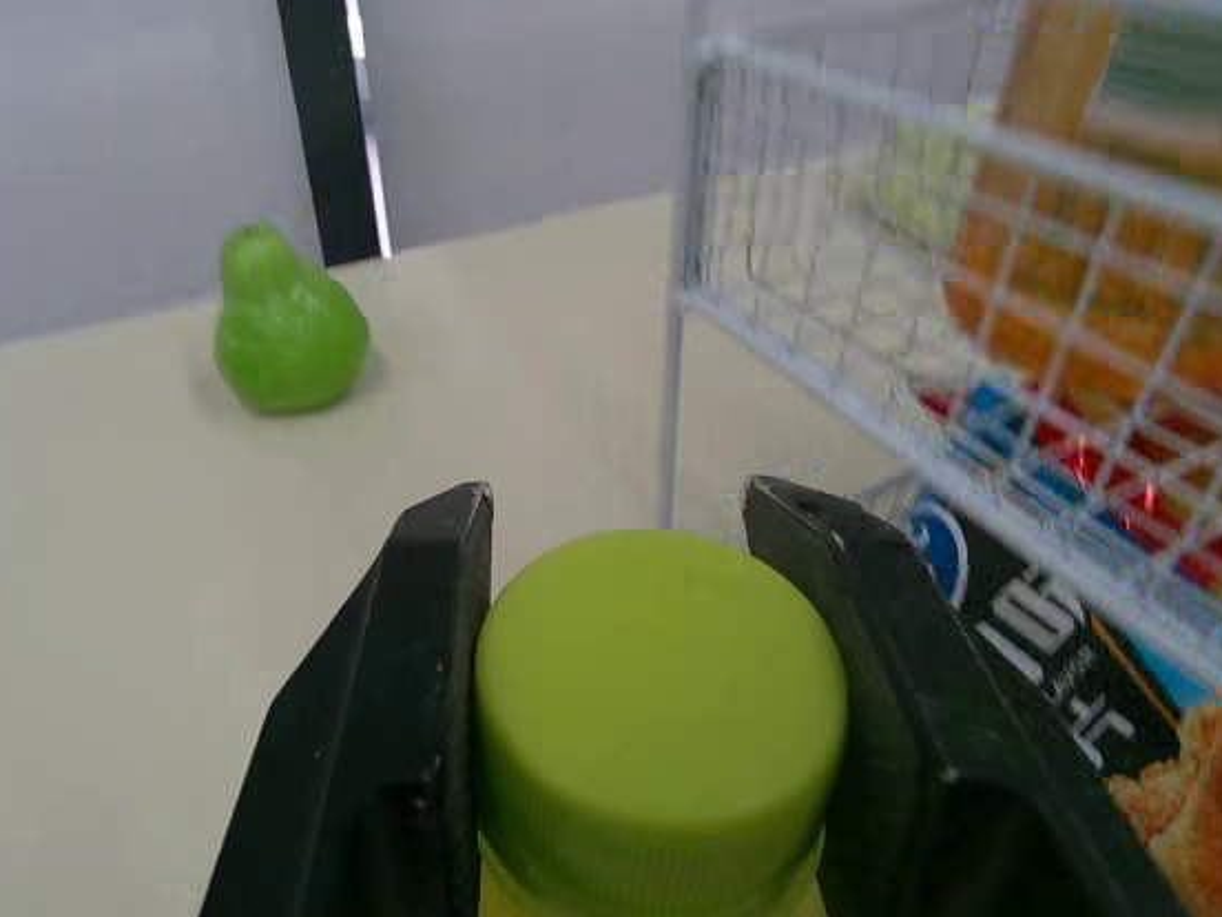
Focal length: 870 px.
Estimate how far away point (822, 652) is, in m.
0.070
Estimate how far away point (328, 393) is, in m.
0.409
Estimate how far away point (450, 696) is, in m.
0.062
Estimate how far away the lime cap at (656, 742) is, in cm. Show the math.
Real span ~ 2.8 cm
Edge pixels: (481, 742), (844, 742)
Span in pixels = 844 - 481 = 363 px
Distance = focal length * real span / span in pixels = 870 * 2.8 / 363 = 6.7 cm
